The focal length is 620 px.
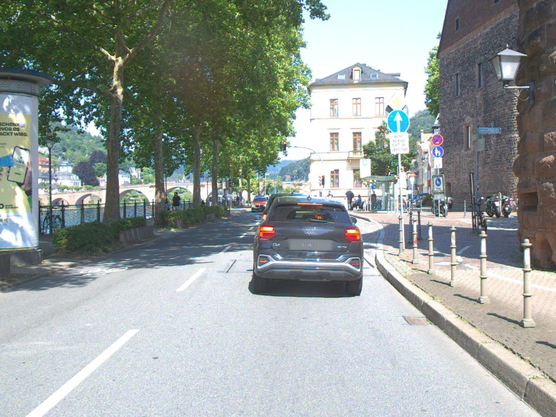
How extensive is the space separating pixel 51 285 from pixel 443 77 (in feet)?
171

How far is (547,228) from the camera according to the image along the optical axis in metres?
10.7

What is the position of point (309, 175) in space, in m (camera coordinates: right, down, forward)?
(3.75, -3.74, 73.60)

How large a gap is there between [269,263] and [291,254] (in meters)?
0.36

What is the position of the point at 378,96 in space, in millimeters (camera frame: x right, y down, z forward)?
(11748, -12482, 72455)

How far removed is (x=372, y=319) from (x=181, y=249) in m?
11.4

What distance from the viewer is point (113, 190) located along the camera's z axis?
2363 cm

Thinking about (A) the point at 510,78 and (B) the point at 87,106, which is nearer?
(A) the point at 510,78

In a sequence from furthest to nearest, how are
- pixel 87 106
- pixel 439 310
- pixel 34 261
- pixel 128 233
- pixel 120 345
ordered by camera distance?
pixel 87 106 → pixel 128 233 → pixel 34 261 → pixel 439 310 → pixel 120 345

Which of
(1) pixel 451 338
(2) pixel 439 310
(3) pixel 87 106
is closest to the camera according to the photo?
(1) pixel 451 338

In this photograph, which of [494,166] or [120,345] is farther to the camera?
[494,166]

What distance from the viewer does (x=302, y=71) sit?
2107 inches

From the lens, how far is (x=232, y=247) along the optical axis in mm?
18269

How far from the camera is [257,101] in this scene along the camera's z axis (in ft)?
129

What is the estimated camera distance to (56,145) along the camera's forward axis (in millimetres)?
27985

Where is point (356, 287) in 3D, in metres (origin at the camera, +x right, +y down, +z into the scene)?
(1.25, 1.20, 9.82)

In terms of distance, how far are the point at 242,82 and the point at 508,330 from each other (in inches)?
1303

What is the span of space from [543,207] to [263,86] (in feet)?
77.3

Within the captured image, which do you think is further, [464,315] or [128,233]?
[128,233]

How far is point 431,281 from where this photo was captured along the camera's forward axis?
1001 centimetres

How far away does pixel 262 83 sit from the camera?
37.2m

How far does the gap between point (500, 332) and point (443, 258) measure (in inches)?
274

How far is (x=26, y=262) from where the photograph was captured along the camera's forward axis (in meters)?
14.6
